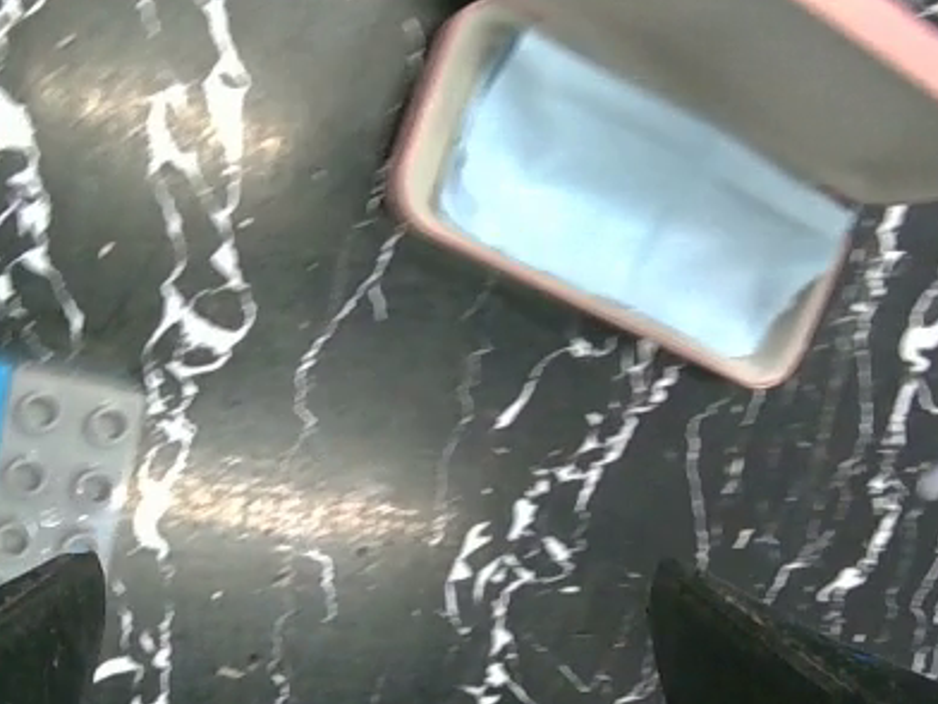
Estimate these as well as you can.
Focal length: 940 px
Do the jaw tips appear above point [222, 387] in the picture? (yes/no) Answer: no
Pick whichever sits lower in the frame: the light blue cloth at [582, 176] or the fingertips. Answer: the fingertips
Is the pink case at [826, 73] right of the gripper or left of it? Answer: right
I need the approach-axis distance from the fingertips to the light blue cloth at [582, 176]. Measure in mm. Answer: 174
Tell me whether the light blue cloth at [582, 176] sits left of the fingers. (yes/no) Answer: no
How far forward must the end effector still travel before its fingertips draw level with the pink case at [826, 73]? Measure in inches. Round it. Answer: 6
